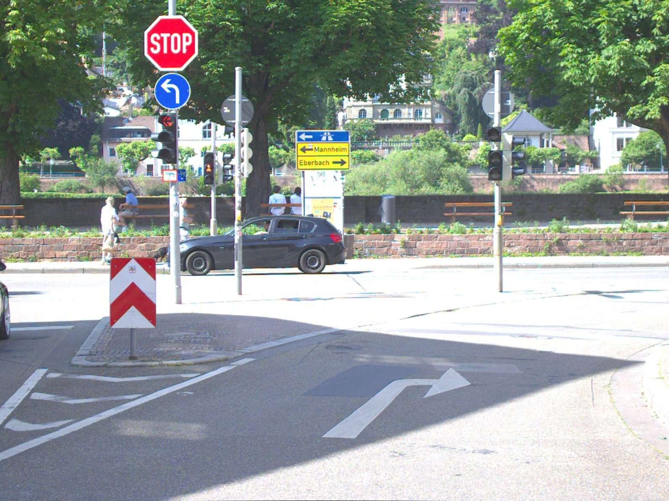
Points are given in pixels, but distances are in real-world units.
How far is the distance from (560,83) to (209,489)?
4420 centimetres

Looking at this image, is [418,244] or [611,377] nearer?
[611,377]

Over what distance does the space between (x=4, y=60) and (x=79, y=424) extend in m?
34.6

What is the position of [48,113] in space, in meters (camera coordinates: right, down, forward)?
(-8.83, -4.21, 44.07)

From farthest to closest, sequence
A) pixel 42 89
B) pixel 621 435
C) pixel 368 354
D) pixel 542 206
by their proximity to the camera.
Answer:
pixel 542 206, pixel 42 89, pixel 368 354, pixel 621 435

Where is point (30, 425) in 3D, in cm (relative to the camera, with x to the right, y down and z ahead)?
(-237, 135, 1113)

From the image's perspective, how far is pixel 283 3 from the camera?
4020 centimetres

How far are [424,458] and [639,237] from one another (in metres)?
31.8

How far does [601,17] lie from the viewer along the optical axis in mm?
45723

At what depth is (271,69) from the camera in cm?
4532

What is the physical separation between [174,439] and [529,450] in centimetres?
259

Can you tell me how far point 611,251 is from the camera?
132 feet

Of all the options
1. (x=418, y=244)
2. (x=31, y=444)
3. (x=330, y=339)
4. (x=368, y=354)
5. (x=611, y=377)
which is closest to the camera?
(x=31, y=444)

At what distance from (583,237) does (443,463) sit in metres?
31.3

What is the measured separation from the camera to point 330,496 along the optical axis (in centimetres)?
825

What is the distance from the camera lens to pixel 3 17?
125 feet

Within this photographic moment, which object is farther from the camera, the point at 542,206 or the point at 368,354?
the point at 542,206

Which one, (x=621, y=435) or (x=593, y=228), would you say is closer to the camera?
(x=621, y=435)

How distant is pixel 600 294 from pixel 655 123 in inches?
935

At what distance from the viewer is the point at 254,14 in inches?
1616

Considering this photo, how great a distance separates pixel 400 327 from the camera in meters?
20.1

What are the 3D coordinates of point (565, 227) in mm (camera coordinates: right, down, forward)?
(6596, -640, 40954)

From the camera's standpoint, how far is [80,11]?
1576 inches
